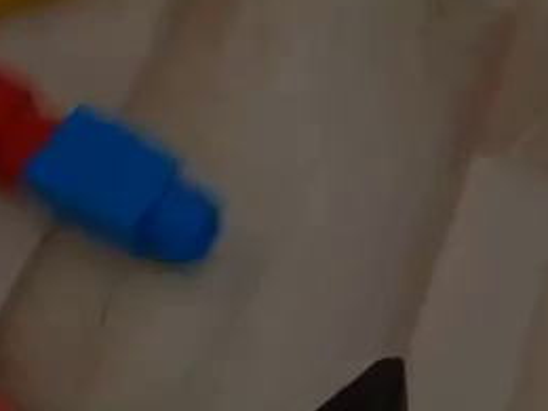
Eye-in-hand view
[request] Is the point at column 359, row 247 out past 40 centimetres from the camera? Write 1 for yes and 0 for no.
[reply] 0
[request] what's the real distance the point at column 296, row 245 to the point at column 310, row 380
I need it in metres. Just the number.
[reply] 0.05
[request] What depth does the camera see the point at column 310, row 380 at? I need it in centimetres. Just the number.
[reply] 26
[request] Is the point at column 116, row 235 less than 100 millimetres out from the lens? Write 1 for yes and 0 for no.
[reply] 0
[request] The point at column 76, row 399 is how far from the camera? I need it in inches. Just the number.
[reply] 10
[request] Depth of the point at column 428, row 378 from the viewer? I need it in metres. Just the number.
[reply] 0.26
